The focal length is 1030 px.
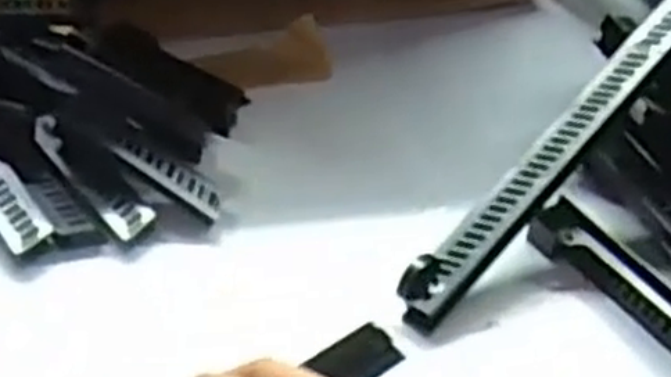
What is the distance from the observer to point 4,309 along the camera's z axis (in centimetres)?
48.6

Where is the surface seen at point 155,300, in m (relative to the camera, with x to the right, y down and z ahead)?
(-0.086, 0.053, 0.499)

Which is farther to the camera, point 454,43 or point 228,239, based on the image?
point 454,43

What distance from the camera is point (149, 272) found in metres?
0.511

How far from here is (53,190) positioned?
1.727ft

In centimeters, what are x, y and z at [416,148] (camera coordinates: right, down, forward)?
(4.8, -2.3, 60.5)

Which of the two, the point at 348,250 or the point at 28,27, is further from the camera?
the point at 28,27

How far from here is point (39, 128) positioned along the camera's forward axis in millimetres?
540

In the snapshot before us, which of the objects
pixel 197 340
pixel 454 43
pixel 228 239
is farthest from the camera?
pixel 454 43

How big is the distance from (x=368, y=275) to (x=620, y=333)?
0.406 ft

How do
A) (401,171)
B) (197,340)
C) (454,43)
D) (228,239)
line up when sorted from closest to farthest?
(197,340) → (228,239) → (401,171) → (454,43)

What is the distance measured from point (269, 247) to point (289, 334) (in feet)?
0.186

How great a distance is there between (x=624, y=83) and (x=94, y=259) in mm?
284

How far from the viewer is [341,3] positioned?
75.5 centimetres

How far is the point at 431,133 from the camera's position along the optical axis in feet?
2.030

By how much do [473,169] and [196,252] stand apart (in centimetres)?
16.9

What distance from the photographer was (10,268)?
0.505 metres

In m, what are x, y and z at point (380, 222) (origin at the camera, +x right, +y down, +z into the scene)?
(0.024, 0.018, 0.547)

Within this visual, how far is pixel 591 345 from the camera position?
486 millimetres

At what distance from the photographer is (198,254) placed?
1.711 feet

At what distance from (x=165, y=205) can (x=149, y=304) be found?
0.192 ft

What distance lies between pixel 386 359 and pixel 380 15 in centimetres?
36.1
